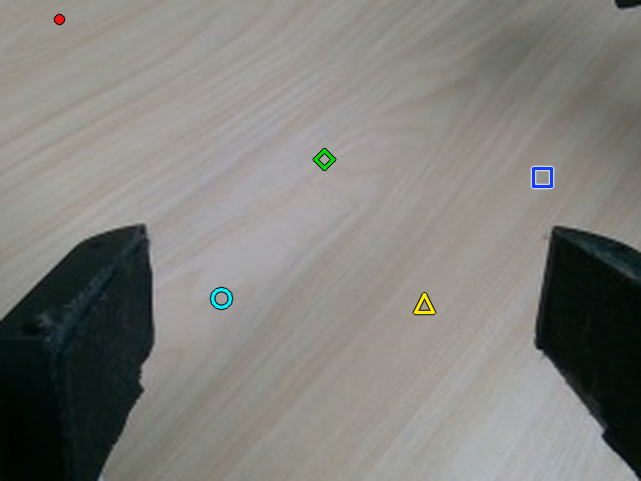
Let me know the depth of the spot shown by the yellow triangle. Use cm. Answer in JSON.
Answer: {"result_cm": 27.2}
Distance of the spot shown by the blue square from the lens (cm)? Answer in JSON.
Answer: {"result_cm": 32.4}
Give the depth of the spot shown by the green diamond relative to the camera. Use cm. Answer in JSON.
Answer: {"result_cm": 30.0}
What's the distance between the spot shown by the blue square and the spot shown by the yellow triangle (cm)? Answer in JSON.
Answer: {"result_cm": 11.3}
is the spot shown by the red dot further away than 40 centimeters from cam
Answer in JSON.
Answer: {"result": false}
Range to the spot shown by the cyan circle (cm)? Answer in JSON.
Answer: {"result_cm": 25.3}
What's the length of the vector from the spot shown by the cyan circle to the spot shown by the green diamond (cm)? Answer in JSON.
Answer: {"result_cm": 9.5}
